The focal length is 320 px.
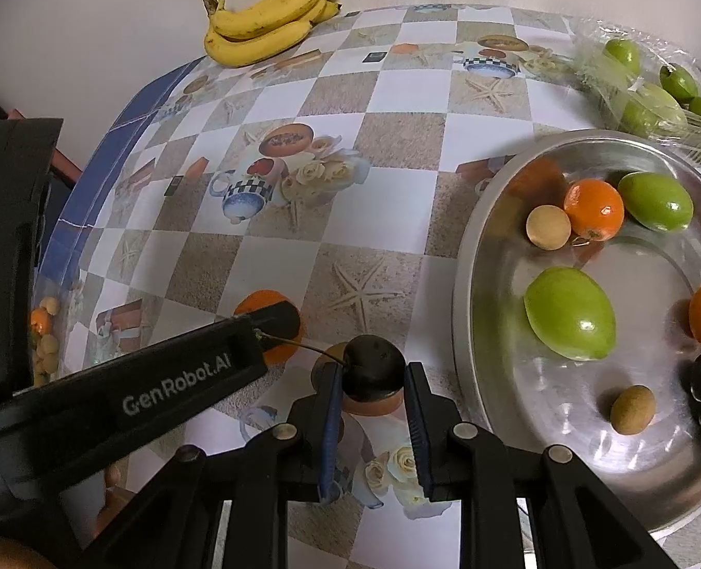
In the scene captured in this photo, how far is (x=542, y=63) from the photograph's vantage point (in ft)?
0.670

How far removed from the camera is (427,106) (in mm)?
220

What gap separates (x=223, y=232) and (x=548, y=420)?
0.837 ft

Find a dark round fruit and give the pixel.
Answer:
[372, 367]

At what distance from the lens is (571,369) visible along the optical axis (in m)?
0.132

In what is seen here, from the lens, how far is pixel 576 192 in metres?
0.136

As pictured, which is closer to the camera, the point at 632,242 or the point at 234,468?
the point at 234,468

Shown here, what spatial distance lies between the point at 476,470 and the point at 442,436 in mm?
17

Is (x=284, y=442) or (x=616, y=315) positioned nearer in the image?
(x=284, y=442)

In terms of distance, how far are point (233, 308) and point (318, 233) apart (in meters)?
0.078

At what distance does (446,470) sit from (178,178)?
34.5 centimetres

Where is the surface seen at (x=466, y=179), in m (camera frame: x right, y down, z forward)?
(0.074, -0.069, 0.188)

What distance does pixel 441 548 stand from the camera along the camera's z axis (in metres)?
0.119

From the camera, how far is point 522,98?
7.76 inches

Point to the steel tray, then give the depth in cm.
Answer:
(460,297), 13.3 cm

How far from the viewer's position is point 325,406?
93mm

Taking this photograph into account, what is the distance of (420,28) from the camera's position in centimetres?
27.0

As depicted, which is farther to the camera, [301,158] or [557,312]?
[301,158]

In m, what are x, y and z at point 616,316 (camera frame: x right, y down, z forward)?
(0.148, 0.017, 0.131)
